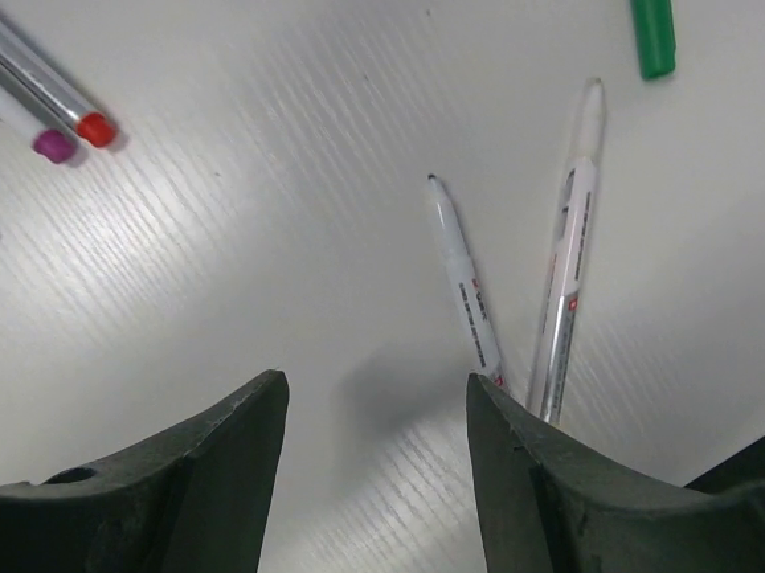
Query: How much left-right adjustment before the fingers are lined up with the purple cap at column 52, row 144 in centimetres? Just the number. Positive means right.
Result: -11.8
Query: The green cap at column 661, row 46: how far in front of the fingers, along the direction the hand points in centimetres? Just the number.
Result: 10.4
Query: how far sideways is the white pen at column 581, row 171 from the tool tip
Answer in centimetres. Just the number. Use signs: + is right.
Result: +6.2
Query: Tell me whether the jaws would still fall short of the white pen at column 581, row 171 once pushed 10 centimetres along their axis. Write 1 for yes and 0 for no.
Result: 0
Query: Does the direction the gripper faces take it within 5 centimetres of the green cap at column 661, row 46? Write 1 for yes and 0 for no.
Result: 0
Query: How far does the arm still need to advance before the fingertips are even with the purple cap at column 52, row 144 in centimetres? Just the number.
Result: 7.3
